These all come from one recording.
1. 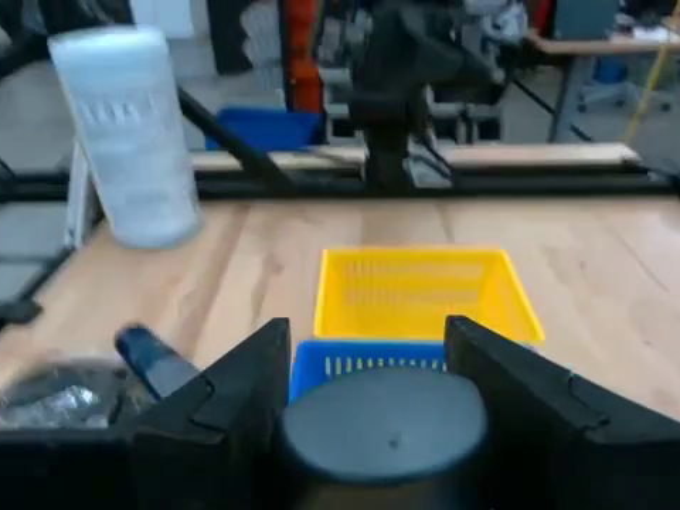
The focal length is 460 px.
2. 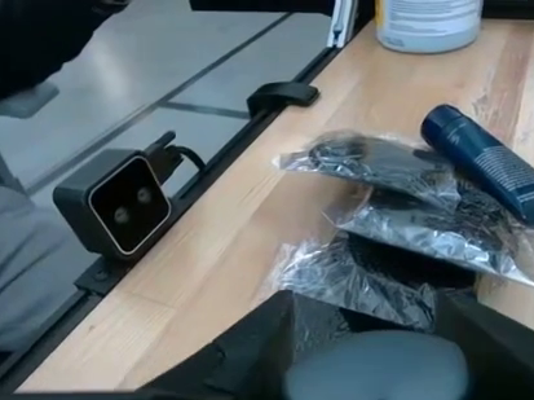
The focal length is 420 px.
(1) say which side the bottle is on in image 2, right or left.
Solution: right
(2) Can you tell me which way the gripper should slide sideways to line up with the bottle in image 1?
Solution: left
